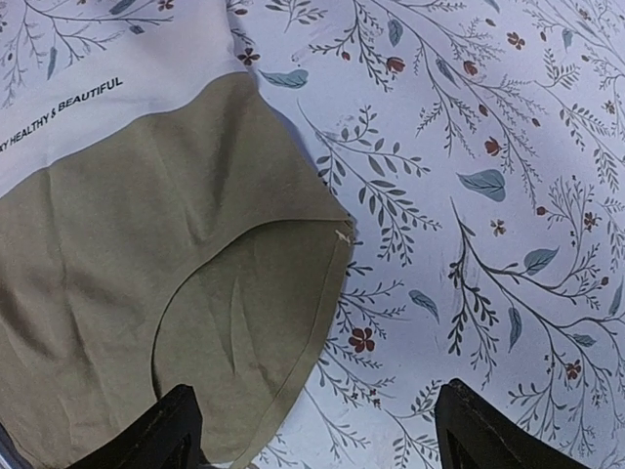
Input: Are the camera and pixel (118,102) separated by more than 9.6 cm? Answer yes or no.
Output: Yes
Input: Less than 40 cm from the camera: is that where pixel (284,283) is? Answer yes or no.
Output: Yes
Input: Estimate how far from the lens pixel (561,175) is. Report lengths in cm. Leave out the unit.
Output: 18.1
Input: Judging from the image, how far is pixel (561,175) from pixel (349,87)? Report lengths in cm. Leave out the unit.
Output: 15.4
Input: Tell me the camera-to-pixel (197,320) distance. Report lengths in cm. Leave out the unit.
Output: 16.2
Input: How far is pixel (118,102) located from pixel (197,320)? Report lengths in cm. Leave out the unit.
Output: 14.0
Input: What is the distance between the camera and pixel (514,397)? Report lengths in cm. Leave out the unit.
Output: 16.7
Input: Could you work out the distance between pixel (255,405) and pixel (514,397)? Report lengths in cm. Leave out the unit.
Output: 15.9
